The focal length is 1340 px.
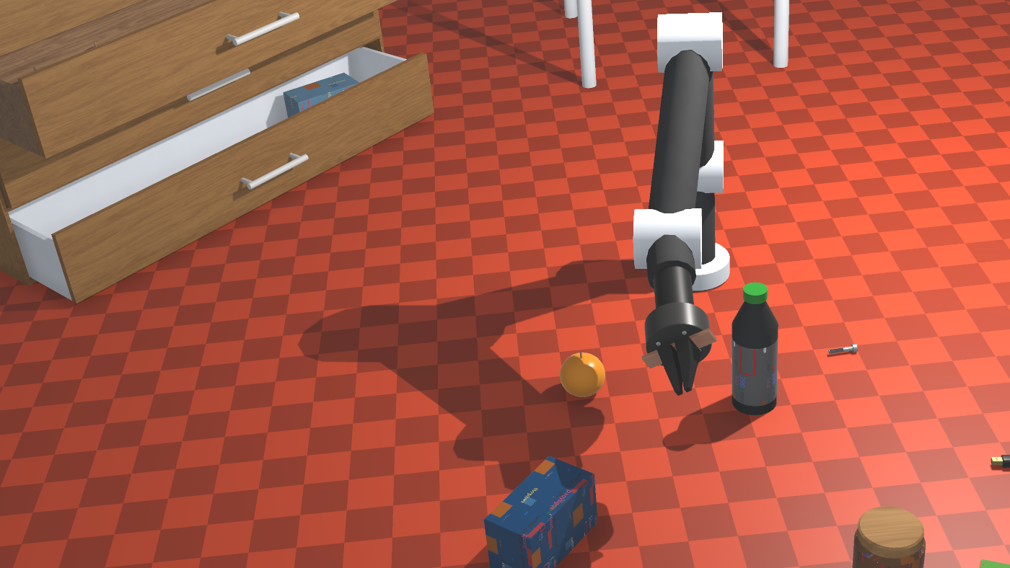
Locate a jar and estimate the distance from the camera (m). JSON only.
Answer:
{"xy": [889, 539], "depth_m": 1.348}

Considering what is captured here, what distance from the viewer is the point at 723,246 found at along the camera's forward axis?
6.865 ft

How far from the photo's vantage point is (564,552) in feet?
5.057

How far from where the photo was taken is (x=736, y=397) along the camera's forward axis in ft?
5.693

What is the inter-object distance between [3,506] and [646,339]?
0.851m

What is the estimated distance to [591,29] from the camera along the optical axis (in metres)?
2.579

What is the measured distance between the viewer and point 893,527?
1.361 m

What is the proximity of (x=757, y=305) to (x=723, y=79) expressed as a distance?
1.050m

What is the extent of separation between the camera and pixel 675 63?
5.642ft

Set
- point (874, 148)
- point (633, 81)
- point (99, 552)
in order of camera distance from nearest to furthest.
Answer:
1. point (99, 552)
2. point (874, 148)
3. point (633, 81)

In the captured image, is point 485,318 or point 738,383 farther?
point 485,318

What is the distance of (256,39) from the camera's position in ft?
7.061

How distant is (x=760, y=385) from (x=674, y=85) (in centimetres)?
39.8

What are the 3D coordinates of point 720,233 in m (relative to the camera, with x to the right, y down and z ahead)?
(0.341, -0.079, 2.124)

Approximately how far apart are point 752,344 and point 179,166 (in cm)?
122.1

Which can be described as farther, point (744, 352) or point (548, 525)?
point (744, 352)

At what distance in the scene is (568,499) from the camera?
1.517 m

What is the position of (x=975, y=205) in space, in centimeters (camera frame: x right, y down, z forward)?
(74.6, -12.5, 212.8)

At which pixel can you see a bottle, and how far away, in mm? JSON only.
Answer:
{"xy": [754, 353], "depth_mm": 1681}
